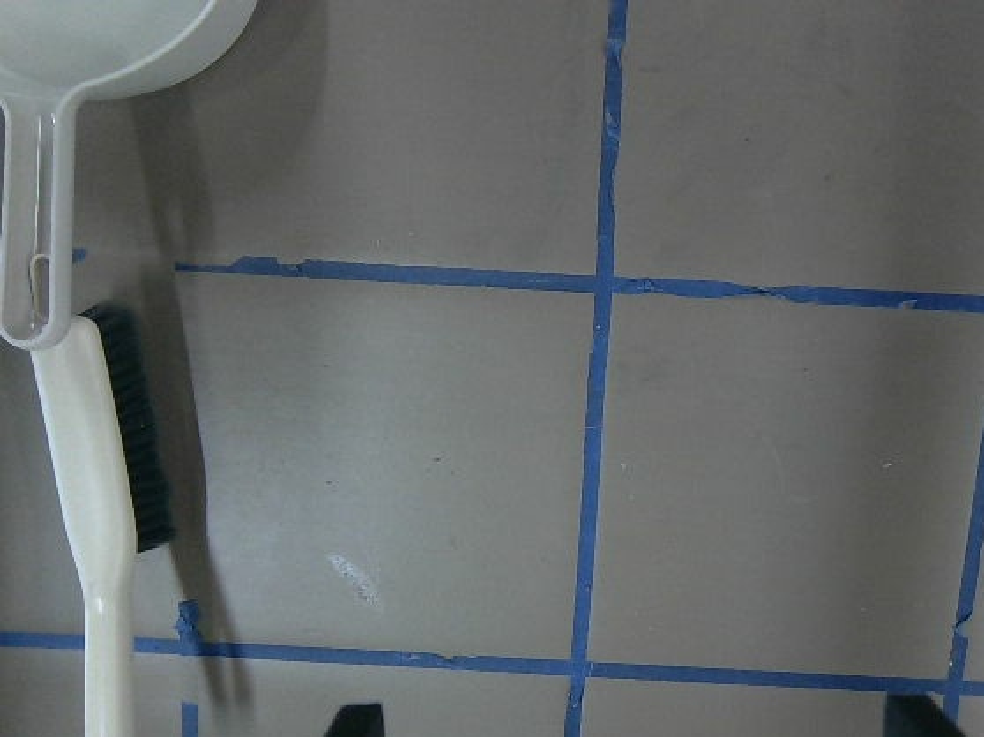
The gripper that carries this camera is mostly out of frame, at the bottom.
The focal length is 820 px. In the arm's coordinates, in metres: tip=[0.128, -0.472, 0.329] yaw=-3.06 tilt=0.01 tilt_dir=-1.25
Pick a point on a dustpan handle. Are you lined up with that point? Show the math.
Dustpan handle: pixel (37, 215)
Where the gripper would land: (591, 465)
Offset right in the picture ~ -0.271 m
Offset up in the picture ~ 0.142 m
Picture right, in the arm's axes = (cos(yaw), sin(yaw)) = (cos(-3.06), sin(-3.06)) = (-0.997, -0.082)
Picture up, in the arm's axes = (-sin(yaw), cos(yaw)) = (0.082, -0.997)
Move = offset right * picture right + offset up * picture up = -0.271 * (-0.997, -0.082) + 0.142 * (0.082, -0.997) = (0.282, -0.119) m
Target = tip + move = (0.128, -0.472) + (0.282, -0.119) = (0.410, -0.591) m
Distance to move = sqrt(0.282**2 + (-0.119)**2) = 0.306 m
Lined up (within 0.02 m)? 0.306 >= 0.02, so no
